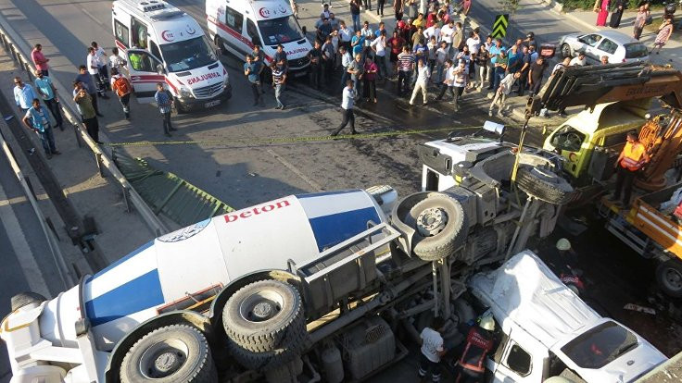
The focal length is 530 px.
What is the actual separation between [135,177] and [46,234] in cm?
239

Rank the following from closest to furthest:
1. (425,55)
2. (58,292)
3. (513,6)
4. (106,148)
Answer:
1. (58,292)
2. (106,148)
3. (425,55)
4. (513,6)

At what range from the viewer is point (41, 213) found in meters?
10.5

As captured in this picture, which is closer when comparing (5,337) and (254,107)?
(5,337)

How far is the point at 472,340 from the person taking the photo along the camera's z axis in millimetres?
7191

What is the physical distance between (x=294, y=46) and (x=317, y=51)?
30.7 inches

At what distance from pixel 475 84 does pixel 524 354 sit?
11947mm

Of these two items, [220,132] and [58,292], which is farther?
[220,132]

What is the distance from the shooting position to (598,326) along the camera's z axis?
22.9 ft

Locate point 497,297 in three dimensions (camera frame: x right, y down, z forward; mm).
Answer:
(2209, 1501, 7535)

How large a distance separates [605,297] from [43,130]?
12.3 metres

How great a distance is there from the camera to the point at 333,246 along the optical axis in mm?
7207

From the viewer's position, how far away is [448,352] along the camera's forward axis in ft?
24.6

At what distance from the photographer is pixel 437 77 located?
17172 millimetres

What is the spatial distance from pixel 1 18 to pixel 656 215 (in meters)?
23.5

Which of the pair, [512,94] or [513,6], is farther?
[513,6]

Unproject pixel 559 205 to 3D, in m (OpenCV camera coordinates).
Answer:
(3.31, 0.22, 8.07)

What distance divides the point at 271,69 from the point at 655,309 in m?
11.5

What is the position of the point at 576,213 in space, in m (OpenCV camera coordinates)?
(5.06, 0.47, 11.43)

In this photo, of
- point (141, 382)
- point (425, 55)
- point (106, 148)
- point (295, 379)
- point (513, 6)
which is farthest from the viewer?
point (513, 6)

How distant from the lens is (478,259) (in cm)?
805

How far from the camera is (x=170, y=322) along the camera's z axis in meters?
6.23

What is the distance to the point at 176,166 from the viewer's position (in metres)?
13.0
